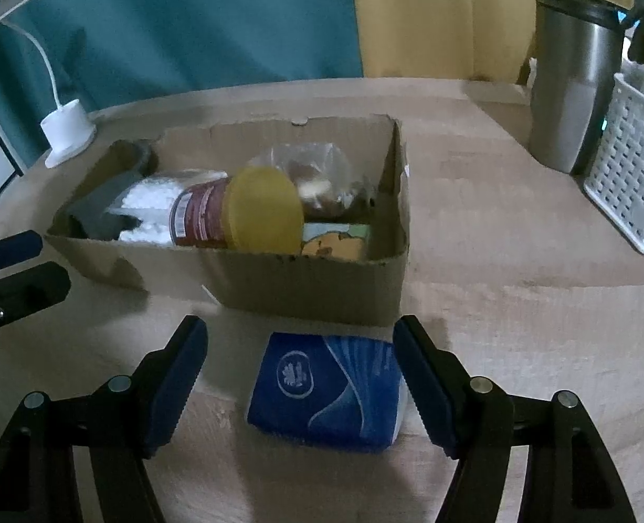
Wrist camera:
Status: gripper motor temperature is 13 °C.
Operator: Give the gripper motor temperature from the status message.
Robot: The gripper motor temperature is 13 °C.
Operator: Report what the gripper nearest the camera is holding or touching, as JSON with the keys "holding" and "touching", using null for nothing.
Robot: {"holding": null, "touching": "blue packet"}
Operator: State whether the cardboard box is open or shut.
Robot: The cardboard box is open at the top.
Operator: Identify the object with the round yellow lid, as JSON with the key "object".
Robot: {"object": "jar"}
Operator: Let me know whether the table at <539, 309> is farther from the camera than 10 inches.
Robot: no
